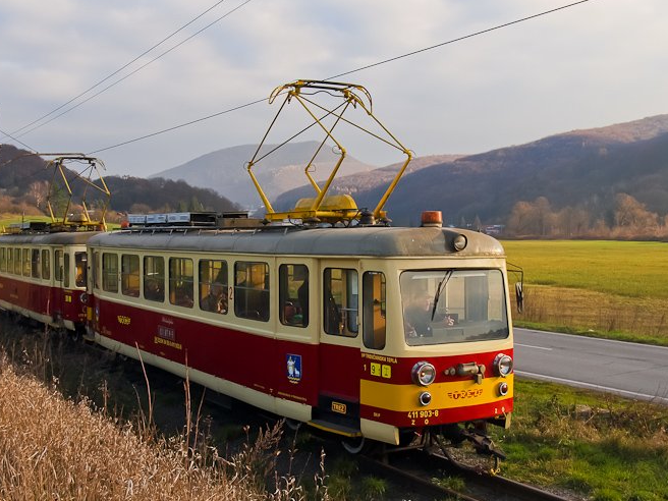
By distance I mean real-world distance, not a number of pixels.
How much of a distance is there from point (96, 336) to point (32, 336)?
7.54 feet

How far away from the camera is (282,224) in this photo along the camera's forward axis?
10433mm

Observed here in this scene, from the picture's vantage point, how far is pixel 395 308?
7859 millimetres

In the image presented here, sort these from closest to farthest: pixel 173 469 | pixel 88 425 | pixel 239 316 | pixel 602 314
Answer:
1. pixel 173 469
2. pixel 88 425
3. pixel 239 316
4. pixel 602 314

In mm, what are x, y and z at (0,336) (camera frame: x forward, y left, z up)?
(17871, 8468, -2186)

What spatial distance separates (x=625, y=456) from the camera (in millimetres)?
8739

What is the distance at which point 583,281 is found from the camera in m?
39.2

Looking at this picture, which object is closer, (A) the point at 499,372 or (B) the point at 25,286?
(A) the point at 499,372

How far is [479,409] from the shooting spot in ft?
26.9

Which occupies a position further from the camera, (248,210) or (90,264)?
(90,264)

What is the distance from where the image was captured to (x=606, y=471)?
8.20 meters

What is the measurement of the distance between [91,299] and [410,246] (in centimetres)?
1037

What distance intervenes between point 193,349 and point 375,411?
4.40 meters

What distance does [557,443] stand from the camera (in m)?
9.28

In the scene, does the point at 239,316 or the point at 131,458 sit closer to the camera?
the point at 131,458

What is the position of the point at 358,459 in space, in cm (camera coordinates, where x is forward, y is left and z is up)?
(863, -30, -256)

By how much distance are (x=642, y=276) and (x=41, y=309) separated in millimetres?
33602

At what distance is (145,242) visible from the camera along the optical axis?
43.6 ft

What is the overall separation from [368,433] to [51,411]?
338 cm

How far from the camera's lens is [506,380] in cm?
845

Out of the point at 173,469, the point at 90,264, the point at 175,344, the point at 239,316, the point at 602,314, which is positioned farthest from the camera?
the point at 602,314

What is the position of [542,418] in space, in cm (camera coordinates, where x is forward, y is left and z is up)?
(1025, -301, -243)

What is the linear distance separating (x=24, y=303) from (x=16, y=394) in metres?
15.2
